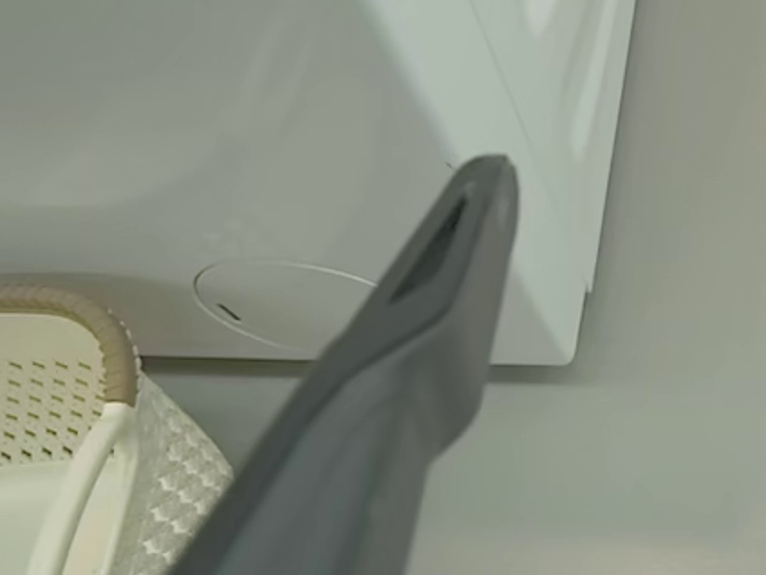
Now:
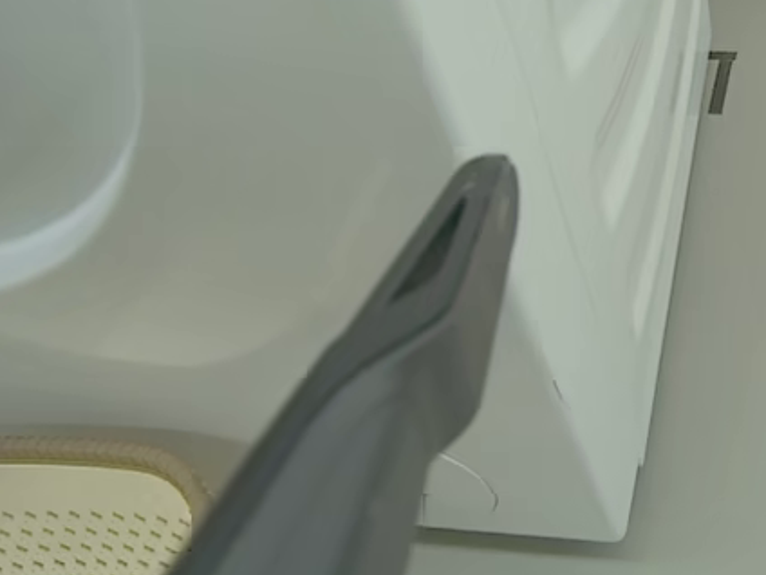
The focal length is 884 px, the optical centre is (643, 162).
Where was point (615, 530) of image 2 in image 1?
[563, 355]
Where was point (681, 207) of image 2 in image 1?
[628, 38]
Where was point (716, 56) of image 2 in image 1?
out of view
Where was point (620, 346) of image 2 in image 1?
[557, 166]
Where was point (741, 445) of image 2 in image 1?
[694, 271]
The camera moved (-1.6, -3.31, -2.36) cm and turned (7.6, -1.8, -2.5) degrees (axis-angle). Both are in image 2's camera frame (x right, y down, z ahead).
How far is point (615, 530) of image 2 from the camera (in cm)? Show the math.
In image 1: (563, 355)
Lens distortion: small
With the camera's turn undone = (563, 355) rotated by (-7.6, 1.8, 2.5) degrees = (577, 478)
Parallax in y = 478 - 530 = -52 px
Pixels from centre = 478 - 162 = 316 px
Depth = (focal length · move down - pixels from centre · move ahead) / parallax = (884 · (-3.31) - 316 · (-2.36)) / (-52) = (-2926.04 - (-745.76)) / (-52) = -2180.28 / (-52) = 41.9 cm
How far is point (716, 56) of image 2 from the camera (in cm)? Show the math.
In image 1: out of view, so can't triangulate
Depth by eye ≈ 72.5 cm
